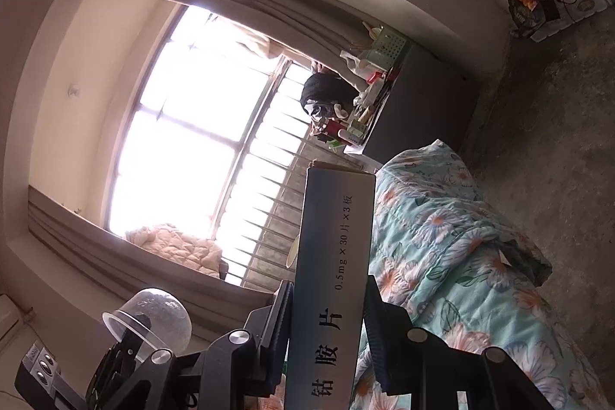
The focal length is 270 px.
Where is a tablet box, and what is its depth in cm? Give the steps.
Pixel: (328, 303)
Edges: (292, 298), (363, 306)
Apparent span = √((363 - 292)² + (306 - 298)²) = 71 px
Physical span ≈ 2.6 cm
Depth = focal length · physical span / apparent span = 270 · 2.6 / 71 = 9.9 cm
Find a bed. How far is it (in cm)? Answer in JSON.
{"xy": [493, 295], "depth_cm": 18.1}
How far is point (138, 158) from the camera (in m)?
2.328
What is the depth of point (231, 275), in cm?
263.5
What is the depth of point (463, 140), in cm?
107.2
